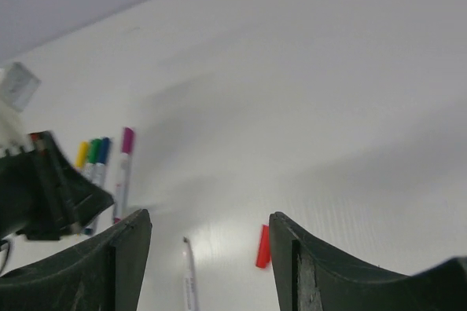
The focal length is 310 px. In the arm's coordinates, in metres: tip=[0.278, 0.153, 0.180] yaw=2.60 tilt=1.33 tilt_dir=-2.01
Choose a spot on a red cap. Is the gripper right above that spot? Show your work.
Red cap: pixel (262, 246)
Where the gripper would land: (285, 269)
Offset right in the picture: about -0.019 m
Offset up in the picture: about 0.021 m
Picture right, in the arm's axes = (cos(yaw), sin(yaw)) = (cos(2.60), sin(2.60)) = (-0.857, 0.516)
Picture up, in the arm's axes = (-sin(yaw), cos(yaw)) = (-0.516, -0.857)
Move = offset right * picture right + offset up * picture up = -0.019 * (-0.857, 0.516) + 0.021 * (-0.516, -0.857) = (0.005, -0.028) m
Target = tip + move = (0.278, 0.153) + (0.005, -0.028) = (0.283, 0.125) m
Length of the move = sqrt(0.005^2 + (-0.028)^2) = 0.028 m
Lined up (within 0.02 m)? 0.028 >= 0.02, so no
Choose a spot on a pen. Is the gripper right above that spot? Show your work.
Pen: pixel (192, 309)
Where the gripper would land: (285, 269)
Offset right in the picture: about -0.095 m
Offset up in the picture: about -0.035 m
Picture right, in the arm's axes = (cos(yaw), sin(yaw)) = (cos(2.60), sin(2.60)) = (-0.857, 0.516)
Picture up, in the arm's axes = (-sin(yaw), cos(yaw)) = (-0.516, -0.857)
Move = offset right * picture right + offset up * picture up = -0.095 * (-0.857, 0.516) + (-0.035) * (-0.516, -0.857) = (0.099, -0.019) m
Target = tip + move = (0.278, 0.153) + (0.099, -0.019) = (0.377, 0.134) m
Length of the move = sqrt(0.099^2 + (-0.019)^2) = 0.101 m
Lined up (within 0.02 m)? 0.101 >= 0.02, so no
